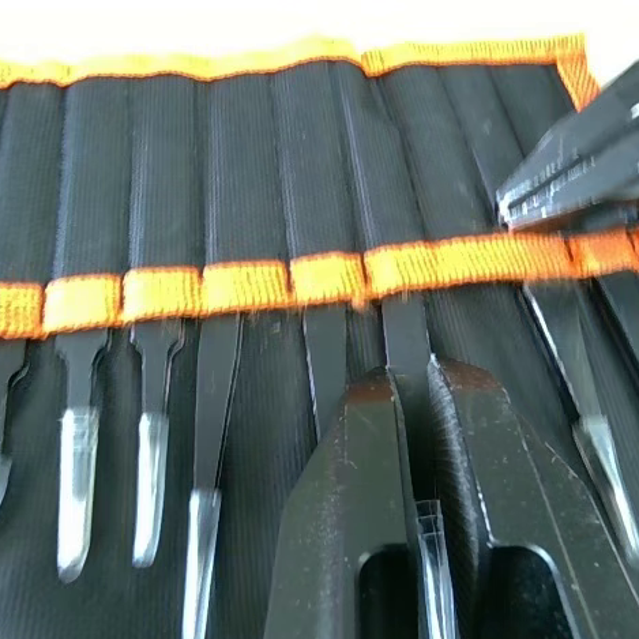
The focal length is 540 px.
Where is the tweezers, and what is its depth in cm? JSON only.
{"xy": [151, 409], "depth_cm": 9.6}
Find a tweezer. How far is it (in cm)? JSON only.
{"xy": [406, 357], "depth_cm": 10.6}
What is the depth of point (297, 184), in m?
0.12
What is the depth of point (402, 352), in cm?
10.6
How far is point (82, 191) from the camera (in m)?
0.12
